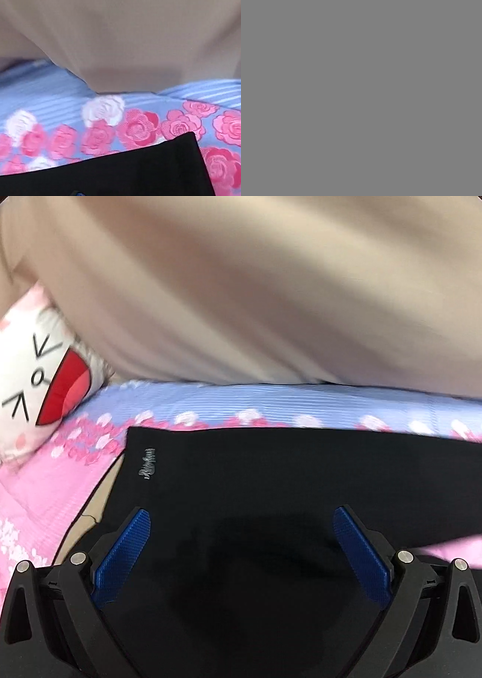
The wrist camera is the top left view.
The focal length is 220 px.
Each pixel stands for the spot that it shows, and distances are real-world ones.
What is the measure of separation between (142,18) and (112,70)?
5.3 cm

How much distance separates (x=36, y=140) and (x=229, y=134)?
0.16 m

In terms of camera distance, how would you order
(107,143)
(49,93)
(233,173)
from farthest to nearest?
1. (49,93)
2. (107,143)
3. (233,173)

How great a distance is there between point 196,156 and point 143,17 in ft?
0.32

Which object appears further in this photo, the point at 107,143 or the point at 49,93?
the point at 49,93

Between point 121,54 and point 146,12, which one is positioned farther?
point 121,54

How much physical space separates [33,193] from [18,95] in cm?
12.0

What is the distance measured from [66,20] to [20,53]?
92 mm

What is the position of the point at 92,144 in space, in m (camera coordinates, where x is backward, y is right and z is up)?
(-0.166, -0.022, -0.035)

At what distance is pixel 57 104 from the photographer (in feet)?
0.67

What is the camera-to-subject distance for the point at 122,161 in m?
0.15

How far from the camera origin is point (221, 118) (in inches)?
5.82

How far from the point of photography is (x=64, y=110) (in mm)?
199

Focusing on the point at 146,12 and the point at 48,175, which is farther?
the point at 48,175

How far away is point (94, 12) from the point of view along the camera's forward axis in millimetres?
134

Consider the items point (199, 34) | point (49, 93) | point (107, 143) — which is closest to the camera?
point (199, 34)

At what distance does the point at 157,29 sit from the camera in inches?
5.51

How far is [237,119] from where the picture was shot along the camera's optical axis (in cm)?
14.4

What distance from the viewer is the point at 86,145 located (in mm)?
168

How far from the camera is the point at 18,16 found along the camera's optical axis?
0.482ft

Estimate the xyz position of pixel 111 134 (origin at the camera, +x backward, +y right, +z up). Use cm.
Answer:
(-16.6, -0.7, -2.8)

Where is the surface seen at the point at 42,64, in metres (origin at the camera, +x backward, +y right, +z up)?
(-0.238, -0.090, 0.039)

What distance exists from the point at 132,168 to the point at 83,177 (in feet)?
0.12
